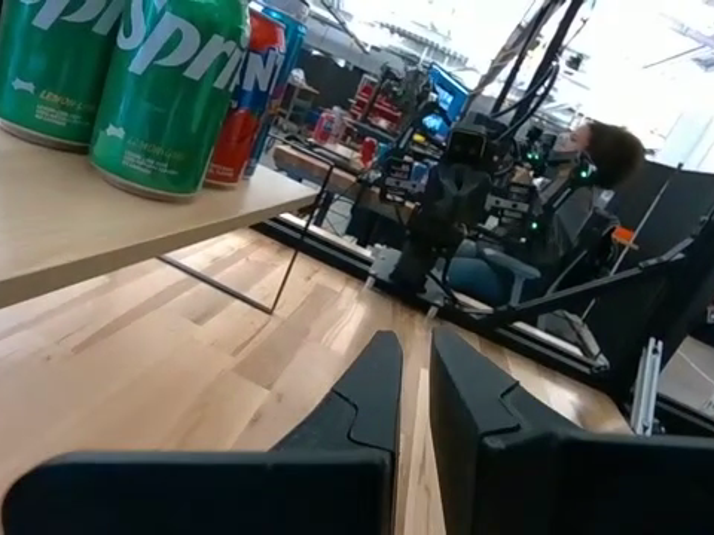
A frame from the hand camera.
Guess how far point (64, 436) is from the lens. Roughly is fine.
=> 28 cm
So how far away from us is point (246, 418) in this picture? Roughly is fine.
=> 36 cm
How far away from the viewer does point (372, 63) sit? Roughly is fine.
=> 489 cm
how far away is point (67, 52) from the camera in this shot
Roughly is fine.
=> 26 cm
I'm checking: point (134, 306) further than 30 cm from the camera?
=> yes
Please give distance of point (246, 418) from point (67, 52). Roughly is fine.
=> 26 cm
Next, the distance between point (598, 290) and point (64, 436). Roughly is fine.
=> 70 cm
